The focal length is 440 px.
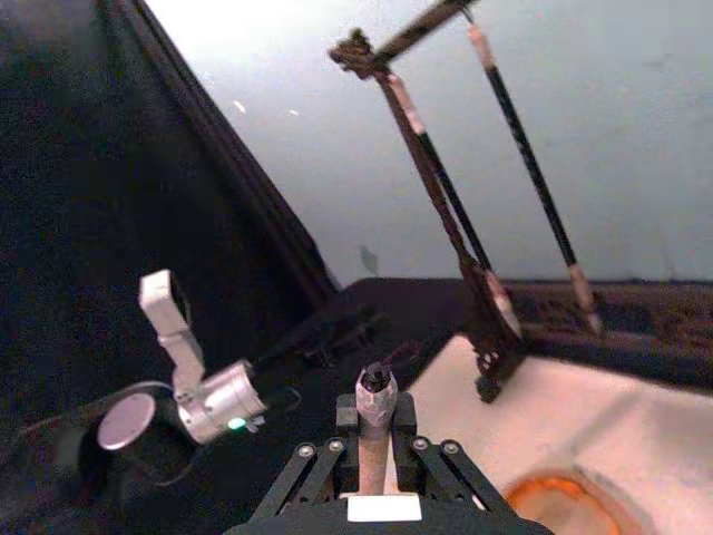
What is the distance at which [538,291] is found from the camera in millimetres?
380

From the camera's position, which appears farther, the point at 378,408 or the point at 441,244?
the point at 441,244

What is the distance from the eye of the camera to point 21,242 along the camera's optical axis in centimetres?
79.6

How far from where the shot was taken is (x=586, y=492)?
0.981ft

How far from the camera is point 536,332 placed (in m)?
0.410

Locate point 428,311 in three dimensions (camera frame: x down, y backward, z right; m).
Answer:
(0.068, -0.689, 0.117)

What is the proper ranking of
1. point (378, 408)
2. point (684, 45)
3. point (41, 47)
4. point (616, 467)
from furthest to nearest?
point (41, 47), point (684, 45), point (616, 467), point (378, 408)

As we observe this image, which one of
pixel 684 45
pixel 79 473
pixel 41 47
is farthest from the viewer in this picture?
pixel 41 47

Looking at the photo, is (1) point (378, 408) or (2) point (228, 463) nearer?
(1) point (378, 408)

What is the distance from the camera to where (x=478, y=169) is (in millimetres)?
571

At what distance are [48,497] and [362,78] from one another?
18.95 inches

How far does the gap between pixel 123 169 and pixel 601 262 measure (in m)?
0.877

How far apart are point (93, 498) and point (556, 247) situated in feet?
1.906

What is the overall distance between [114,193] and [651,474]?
95.0cm

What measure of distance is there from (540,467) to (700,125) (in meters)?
0.317

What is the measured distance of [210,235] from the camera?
0.980 m

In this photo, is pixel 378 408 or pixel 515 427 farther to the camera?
pixel 515 427

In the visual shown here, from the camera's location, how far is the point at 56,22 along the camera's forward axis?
0.853 m

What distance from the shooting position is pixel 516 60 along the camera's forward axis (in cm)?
44.8

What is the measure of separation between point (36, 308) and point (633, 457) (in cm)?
92.7

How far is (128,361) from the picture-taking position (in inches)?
34.43

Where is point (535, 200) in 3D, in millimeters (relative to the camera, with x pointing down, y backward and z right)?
(-83, -536, 222)

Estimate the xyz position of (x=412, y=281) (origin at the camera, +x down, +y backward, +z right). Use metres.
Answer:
(0.025, -0.827, 0.111)
